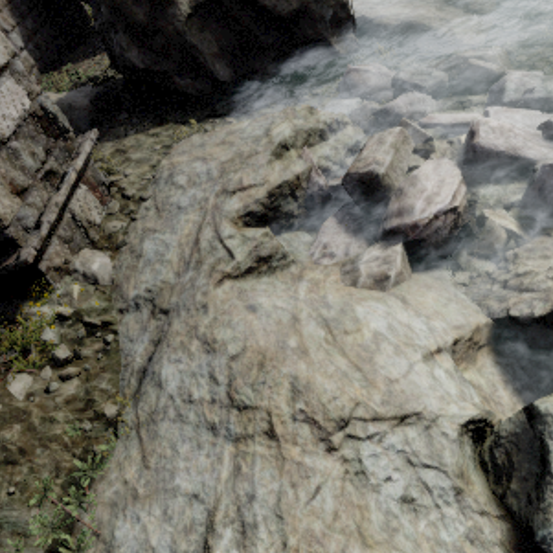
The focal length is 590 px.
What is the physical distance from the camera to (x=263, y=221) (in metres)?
5.98

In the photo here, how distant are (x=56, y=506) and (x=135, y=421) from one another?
74 centimetres

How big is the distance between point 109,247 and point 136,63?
10.6 feet

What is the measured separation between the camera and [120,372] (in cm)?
506

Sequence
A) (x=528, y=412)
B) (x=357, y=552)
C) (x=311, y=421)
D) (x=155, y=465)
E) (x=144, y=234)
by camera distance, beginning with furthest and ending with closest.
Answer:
(x=144, y=234), (x=155, y=465), (x=311, y=421), (x=528, y=412), (x=357, y=552)

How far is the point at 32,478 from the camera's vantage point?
4229 millimetres

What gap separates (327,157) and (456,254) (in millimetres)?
1792

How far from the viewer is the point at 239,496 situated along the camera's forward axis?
3629 mm

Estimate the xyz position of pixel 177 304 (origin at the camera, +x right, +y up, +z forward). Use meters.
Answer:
(-0.89, -0.21, 5.23)

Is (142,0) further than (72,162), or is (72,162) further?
(142,0)

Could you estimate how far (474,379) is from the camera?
426 cm

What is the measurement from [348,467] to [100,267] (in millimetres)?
3360

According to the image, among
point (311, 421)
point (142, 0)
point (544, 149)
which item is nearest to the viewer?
point (311, 421)

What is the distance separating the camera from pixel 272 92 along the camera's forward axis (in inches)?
330

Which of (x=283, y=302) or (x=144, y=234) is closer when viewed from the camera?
(x=283, y=302)

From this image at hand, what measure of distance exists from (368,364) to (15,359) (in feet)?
9.64

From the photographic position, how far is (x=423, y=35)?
27.1 ft

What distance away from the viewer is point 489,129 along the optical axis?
5508 mm

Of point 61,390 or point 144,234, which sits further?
point 144,234

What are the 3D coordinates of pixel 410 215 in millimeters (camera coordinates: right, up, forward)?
(1090, 553, 5147)

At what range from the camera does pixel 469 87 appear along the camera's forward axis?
704cm

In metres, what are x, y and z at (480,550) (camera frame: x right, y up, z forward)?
(0.93, -1.25, 3.31)

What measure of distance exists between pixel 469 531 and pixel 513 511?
0.24m
